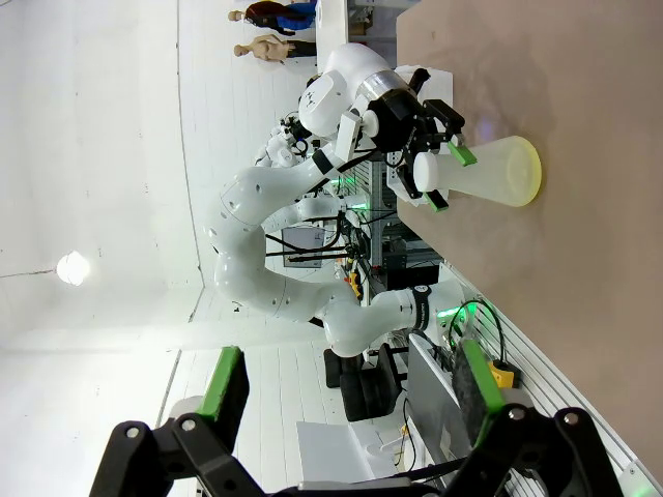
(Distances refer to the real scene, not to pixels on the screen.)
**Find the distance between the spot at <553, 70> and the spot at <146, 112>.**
Best guess: 4.820 meters.

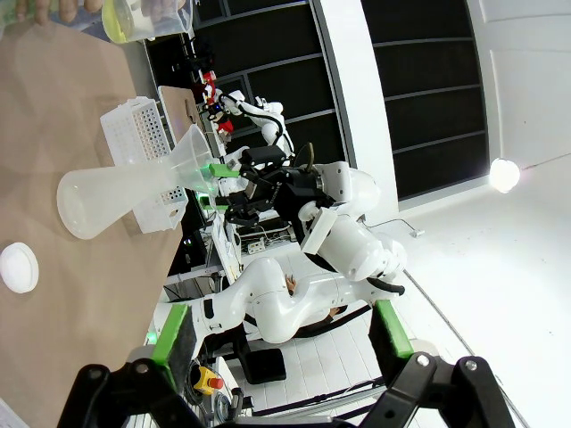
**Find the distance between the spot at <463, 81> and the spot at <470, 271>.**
Best guess: 2.976 meters.

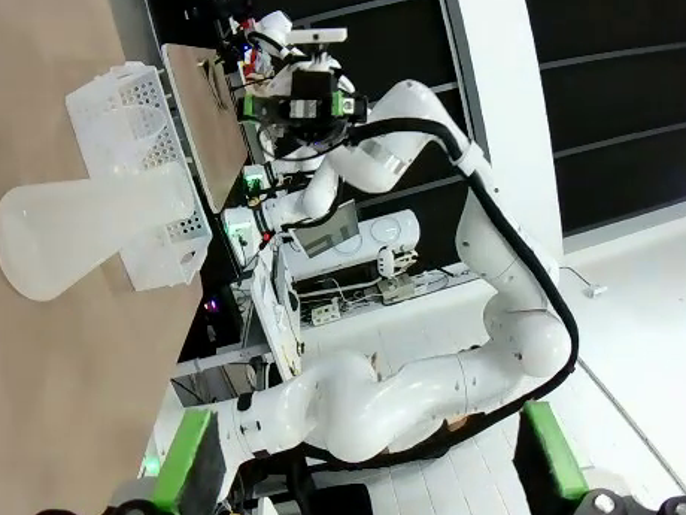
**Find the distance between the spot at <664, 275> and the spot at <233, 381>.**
Best guess: 3.562 meters.

